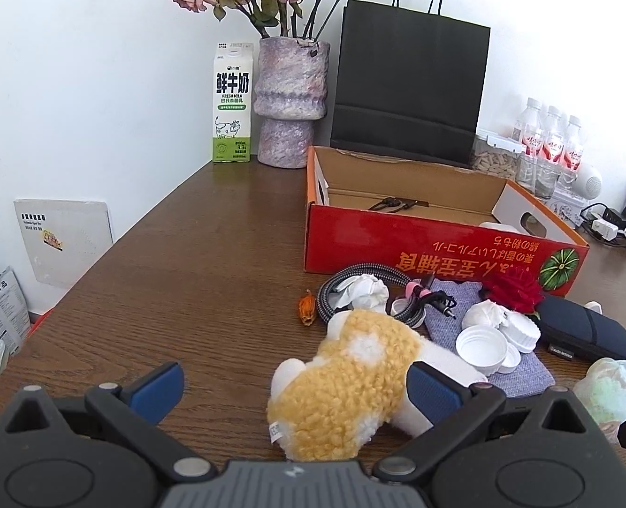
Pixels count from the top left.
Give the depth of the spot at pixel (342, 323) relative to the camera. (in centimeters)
About 19.4 cm.
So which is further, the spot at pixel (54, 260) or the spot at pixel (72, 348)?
The spot at pixel (54, 260).
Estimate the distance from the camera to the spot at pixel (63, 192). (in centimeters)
About 81.3 cm.
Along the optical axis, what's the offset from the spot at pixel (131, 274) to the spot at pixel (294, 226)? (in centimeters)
About 11.6 cm.
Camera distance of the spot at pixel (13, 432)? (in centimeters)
About 5.4 cm.
